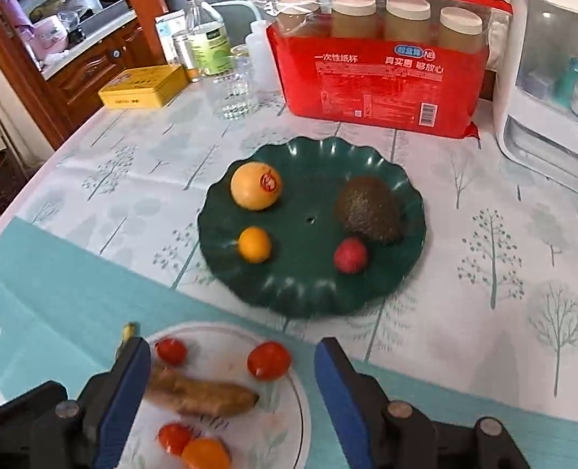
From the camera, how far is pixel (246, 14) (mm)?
about 547 millimeters
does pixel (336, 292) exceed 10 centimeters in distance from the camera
yes
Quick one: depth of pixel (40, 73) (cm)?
about 94.0 centimeters
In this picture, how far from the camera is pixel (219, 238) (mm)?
about 346 millimeters
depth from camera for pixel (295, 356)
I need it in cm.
about 28.1 centimeters
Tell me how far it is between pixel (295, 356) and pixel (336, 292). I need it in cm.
about 7.0 centimeters
